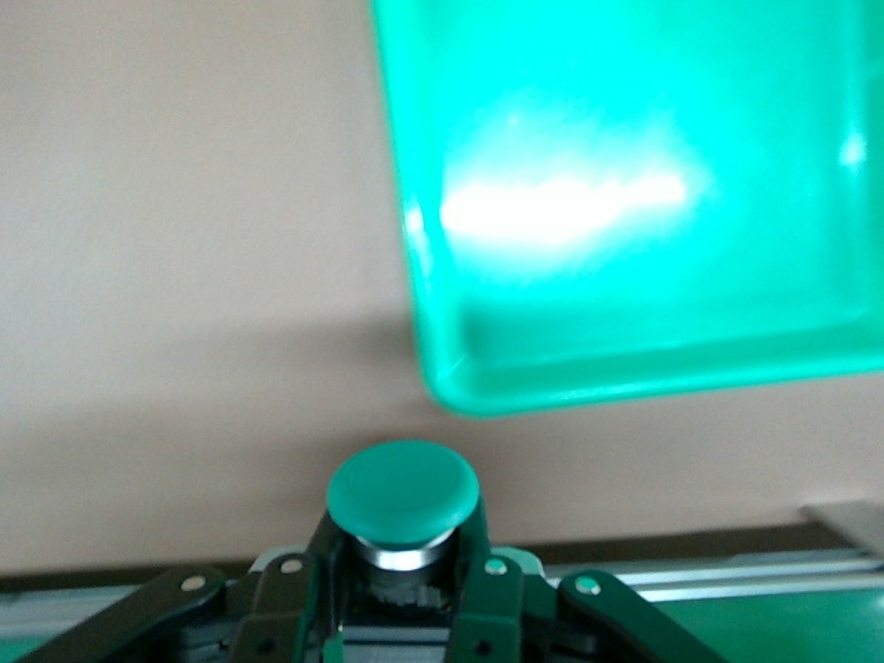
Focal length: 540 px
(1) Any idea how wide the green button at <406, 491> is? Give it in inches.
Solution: Around 1.5in
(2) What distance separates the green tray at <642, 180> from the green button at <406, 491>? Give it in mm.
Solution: Around 216mm
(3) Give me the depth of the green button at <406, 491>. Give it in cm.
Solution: Around 13.4cm
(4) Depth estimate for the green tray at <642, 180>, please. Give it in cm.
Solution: Around 27.6cm
